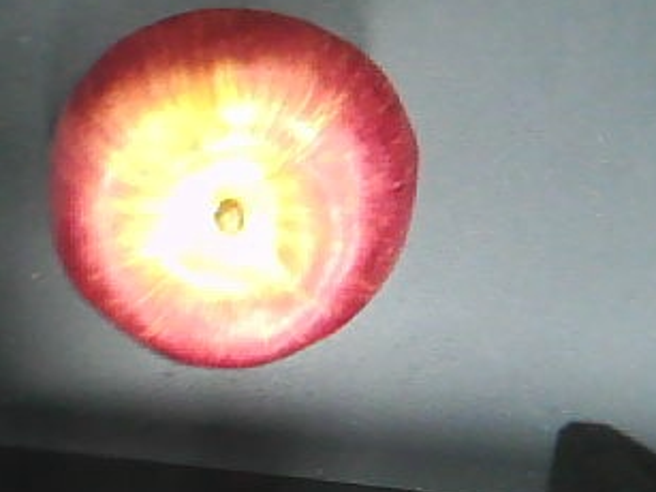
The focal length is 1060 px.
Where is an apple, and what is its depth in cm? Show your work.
Position in the image: (233, 159)
Edge pixels: (52, 188), (415, 188)
Span in pixels = 415 - 52 = 363 px
Real span ≈ 7.4 cm
Depth = focal length * real span / span in pixels = 1060 * 7.4 / 363 = 21.6 cm
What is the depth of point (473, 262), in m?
0.282
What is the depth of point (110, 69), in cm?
21.8
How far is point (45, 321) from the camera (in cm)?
28.4
